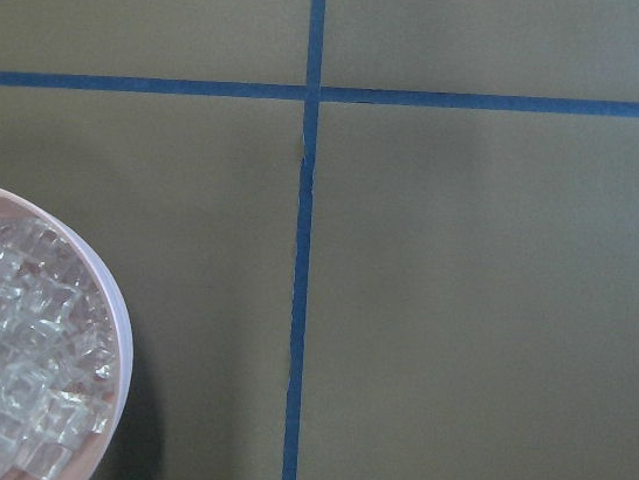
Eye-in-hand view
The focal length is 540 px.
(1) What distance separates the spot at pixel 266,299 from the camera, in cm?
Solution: 37.9 cm
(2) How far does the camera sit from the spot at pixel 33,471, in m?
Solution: 0.324 m
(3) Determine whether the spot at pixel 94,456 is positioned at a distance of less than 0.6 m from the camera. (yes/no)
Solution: yes
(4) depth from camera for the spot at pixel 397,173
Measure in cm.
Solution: 38.0 cm
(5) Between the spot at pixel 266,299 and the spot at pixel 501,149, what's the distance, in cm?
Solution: 19.5 cm
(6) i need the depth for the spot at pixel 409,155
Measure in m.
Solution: 0.380 m
